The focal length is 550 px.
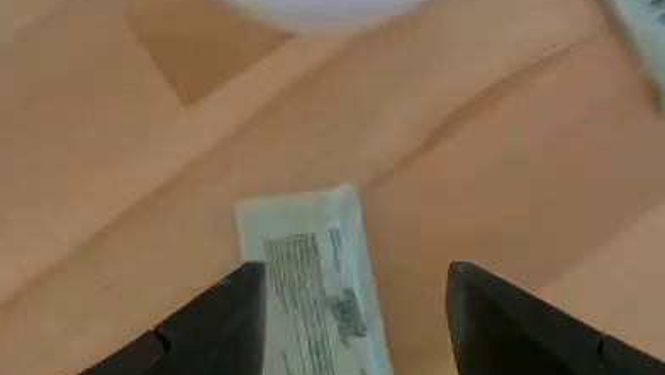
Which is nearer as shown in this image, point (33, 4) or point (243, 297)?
point (243, 297)

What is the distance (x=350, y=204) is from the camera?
5.89 inches

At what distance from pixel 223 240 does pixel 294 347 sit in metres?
0.03

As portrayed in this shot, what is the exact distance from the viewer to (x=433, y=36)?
156 millimetres

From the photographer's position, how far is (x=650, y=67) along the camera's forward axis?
15.9 cm

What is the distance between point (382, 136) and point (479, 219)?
34 mm

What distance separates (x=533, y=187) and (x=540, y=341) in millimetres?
88

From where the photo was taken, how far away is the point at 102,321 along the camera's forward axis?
0.466ft

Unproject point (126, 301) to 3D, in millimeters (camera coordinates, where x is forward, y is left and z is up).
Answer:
(143, 55, -30)

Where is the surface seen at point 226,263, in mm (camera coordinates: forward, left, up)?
(146, 29, -21)

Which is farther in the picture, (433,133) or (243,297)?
(433,133)

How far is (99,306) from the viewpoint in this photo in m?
0.14

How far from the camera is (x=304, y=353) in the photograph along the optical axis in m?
0.14

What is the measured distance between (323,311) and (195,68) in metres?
0.07

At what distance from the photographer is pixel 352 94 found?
0.502ft

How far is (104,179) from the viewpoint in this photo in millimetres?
146

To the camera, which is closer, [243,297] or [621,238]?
[243,297]

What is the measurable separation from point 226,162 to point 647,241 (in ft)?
0.38

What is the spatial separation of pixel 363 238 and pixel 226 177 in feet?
0.13

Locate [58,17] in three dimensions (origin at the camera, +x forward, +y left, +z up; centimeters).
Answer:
(15.0, 7.8, 4.8)

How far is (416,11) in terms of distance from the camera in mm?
157
